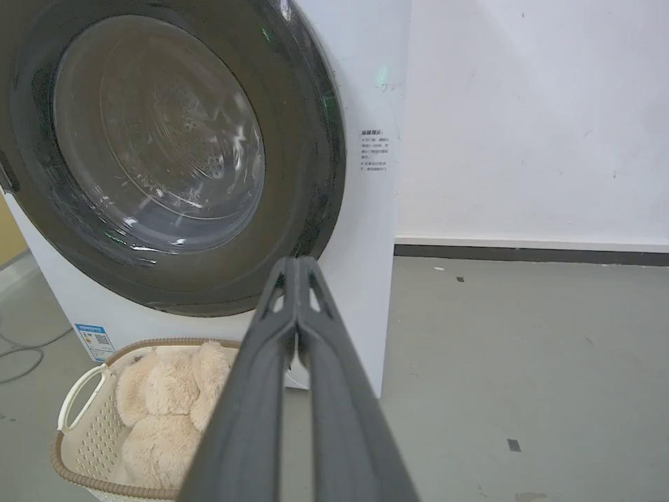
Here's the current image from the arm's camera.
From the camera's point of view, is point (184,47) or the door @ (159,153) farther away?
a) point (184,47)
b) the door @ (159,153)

b

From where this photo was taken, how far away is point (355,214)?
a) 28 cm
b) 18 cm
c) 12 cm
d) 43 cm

d

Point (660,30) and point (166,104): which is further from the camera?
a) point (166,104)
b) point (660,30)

b

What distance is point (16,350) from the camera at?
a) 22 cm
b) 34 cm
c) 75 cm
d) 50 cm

c

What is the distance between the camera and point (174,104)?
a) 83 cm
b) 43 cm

b

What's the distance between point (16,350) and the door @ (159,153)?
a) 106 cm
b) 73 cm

b

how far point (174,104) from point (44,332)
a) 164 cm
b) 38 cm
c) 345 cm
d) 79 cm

d

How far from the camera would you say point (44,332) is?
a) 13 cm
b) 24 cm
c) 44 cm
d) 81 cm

d

